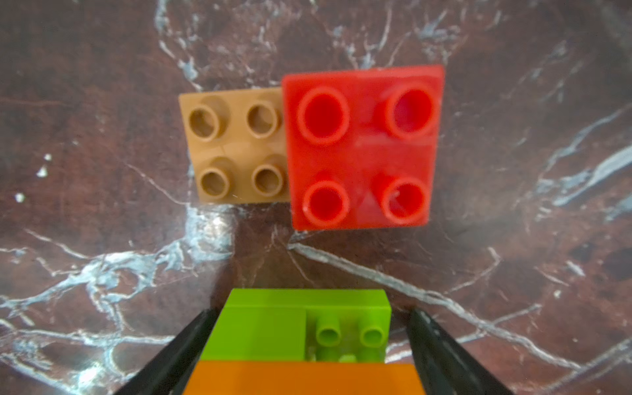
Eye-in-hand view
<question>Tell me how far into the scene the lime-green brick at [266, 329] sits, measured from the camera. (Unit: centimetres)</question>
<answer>~7.7 centimetres.</answer>
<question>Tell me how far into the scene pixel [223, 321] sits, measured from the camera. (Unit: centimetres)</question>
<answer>~7.9 centimetres.</answer>
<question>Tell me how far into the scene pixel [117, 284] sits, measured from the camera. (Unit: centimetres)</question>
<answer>~9.4 centimetres.</answer>
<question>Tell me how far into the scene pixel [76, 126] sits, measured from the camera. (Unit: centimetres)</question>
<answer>~7.5 centimetres.</answer>
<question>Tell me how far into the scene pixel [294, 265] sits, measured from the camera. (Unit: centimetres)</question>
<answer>~9.0 centimetres.</answer>
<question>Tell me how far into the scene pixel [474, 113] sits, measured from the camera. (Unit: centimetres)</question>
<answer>~7.2 centimetres.</answer>
